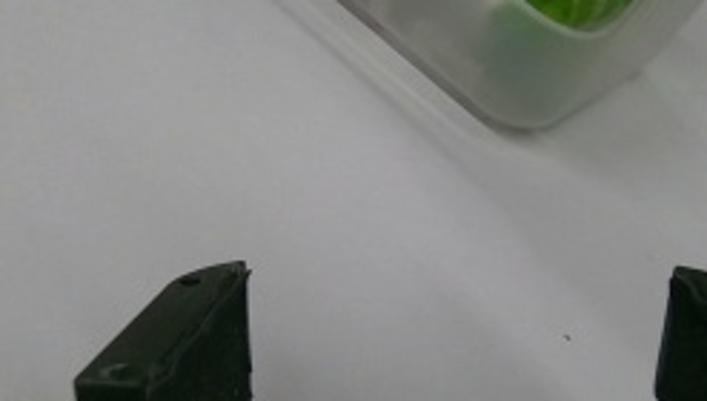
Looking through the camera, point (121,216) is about 176mm away.
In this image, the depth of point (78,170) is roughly 183mm.
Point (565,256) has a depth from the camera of 206mm.
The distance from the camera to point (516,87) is 226mm.
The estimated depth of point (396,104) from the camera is 238mm.
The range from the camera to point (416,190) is 210mm.
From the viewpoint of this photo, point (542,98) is 227mm away.
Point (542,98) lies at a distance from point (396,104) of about 54mm.
